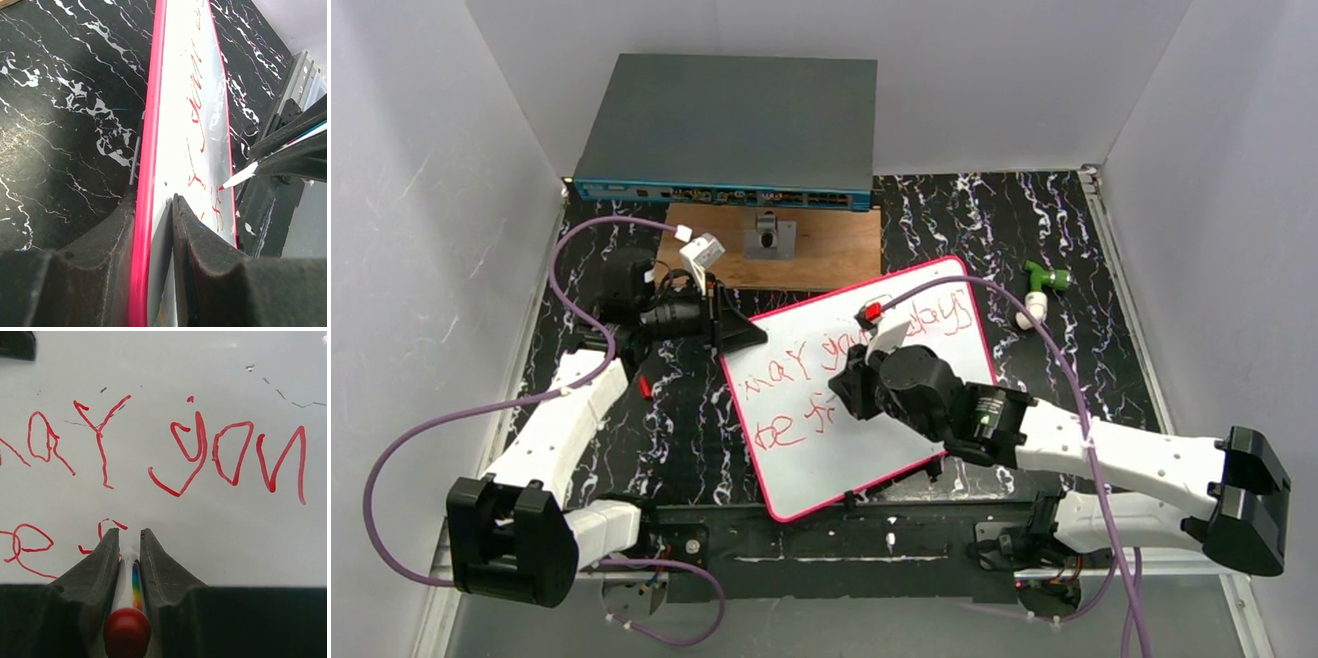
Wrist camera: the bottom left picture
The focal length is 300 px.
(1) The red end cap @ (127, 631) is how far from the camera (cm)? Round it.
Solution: 7 centimeters
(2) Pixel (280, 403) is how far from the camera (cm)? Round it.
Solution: 15 centimeters
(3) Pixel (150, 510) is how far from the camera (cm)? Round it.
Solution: 18 centimeters
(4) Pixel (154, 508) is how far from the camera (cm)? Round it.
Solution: 18 centimeters
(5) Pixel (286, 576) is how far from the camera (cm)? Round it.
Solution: 19 centimeters
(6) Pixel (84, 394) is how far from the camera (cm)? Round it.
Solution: 16 centimeters
